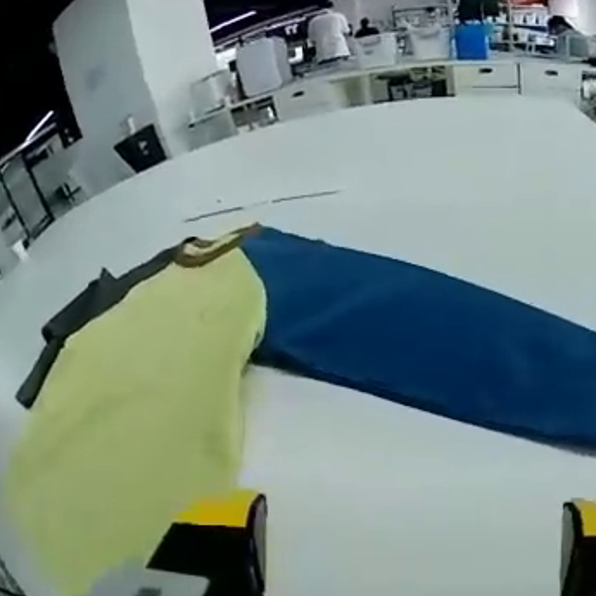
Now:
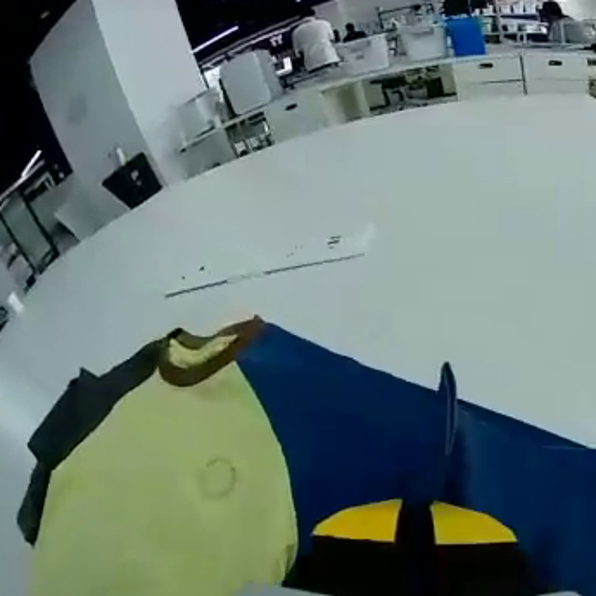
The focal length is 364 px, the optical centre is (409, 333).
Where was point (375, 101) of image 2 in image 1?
[379, 95]
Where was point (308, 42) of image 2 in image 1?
[321, 33]
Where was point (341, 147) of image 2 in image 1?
[339, 125]
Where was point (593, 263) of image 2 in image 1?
[512, 198]
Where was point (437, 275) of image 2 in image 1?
[395, 202]
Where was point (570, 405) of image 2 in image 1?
[471, 268]
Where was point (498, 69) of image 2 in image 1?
[497, 75]
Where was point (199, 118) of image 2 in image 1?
[211, 96]
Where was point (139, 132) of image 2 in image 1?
[151, 103]
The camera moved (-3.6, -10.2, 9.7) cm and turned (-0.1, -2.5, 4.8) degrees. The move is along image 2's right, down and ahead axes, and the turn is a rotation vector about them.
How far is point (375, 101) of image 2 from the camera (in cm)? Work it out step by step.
Same point in image 1: (379, 95)
Lens distortion: too large to triangulate
Depth by eye: about 362.5 cm
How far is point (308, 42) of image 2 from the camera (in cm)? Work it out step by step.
Same point in image 1: (321, 33)
Lens distortion: too large to triangulate
Depth by eye: about 304.9 cm
